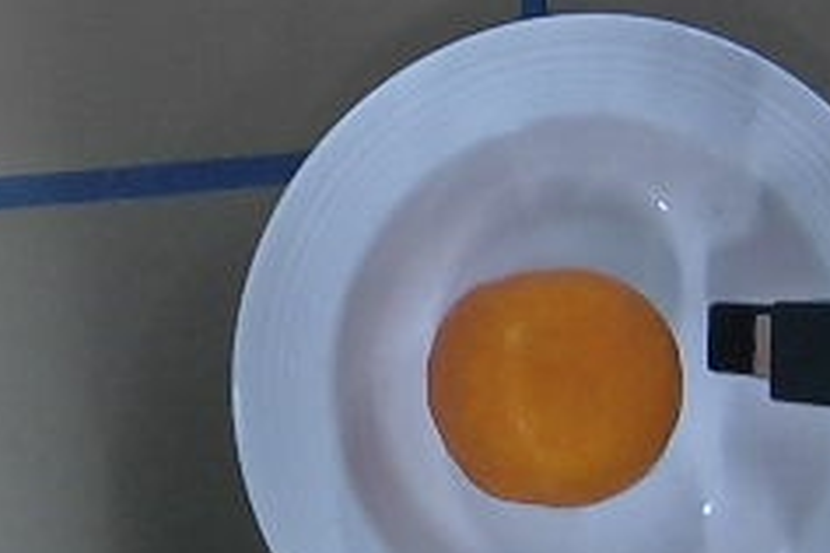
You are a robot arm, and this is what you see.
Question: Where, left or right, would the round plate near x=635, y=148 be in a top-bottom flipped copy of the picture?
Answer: right

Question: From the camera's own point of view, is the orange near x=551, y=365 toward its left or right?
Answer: right

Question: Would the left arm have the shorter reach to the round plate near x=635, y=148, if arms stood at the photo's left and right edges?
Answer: no

